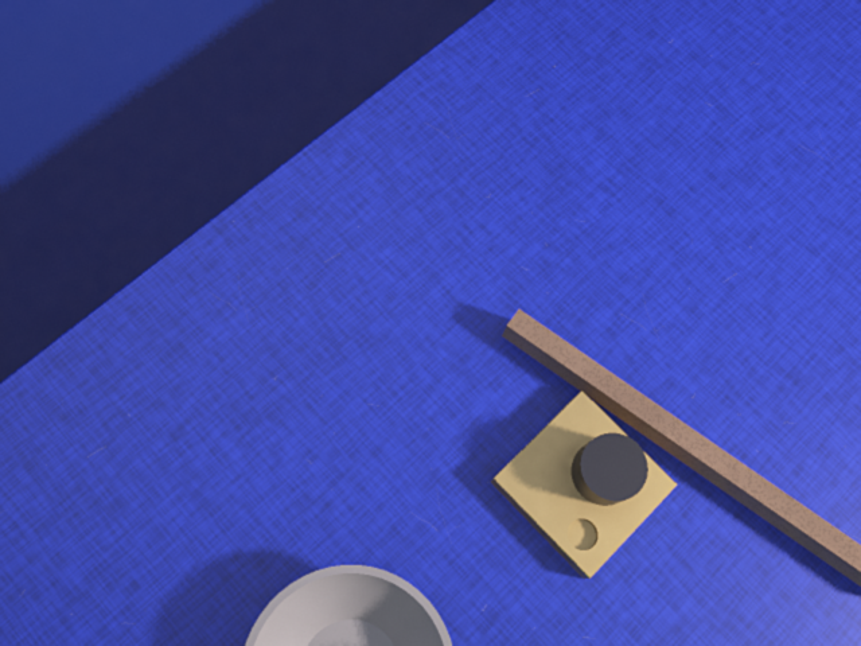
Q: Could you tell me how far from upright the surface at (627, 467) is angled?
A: 90°
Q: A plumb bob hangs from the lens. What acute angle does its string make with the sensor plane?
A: 72°
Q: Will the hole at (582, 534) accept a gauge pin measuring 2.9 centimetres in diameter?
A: no
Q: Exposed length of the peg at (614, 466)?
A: 2.8 centimetres
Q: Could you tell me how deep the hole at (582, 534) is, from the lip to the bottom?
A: 0.6 centimetres
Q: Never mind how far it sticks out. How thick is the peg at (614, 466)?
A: 4.2 centimetres
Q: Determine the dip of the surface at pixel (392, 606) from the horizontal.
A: 48°
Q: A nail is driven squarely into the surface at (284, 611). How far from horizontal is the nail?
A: 36°
